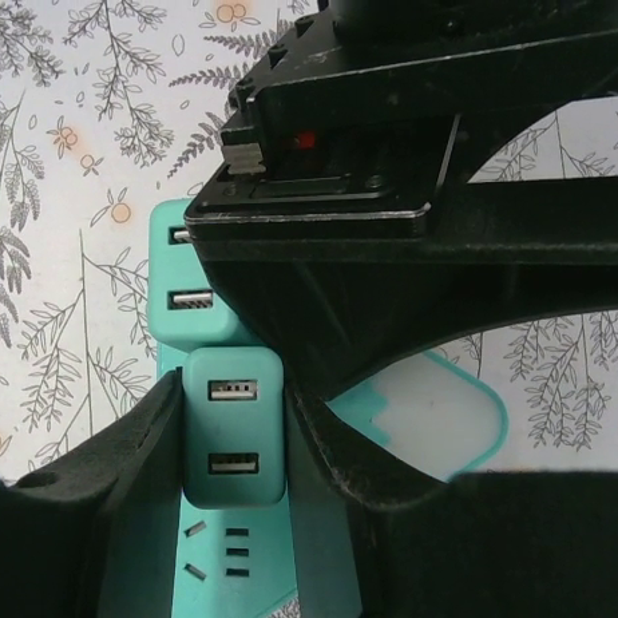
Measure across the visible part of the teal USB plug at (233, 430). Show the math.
True size ≈ 3.8 cm
Endpoints: (232, 348), (234, 506)
Size in the image = √((234 - 232)² + (506 - 348)²) = 158 px
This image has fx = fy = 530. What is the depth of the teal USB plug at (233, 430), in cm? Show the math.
Depth = focal length × true size / size in the image = 530 × 3.8 / 158 = 12.7 cm
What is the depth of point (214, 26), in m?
0.240
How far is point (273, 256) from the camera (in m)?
0.106
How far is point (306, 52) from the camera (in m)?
0.110
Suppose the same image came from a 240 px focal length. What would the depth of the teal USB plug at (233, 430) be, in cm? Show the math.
Depth = focal length × true size / size in the image = 240 × 3.8 / 158 = 5.8 cm
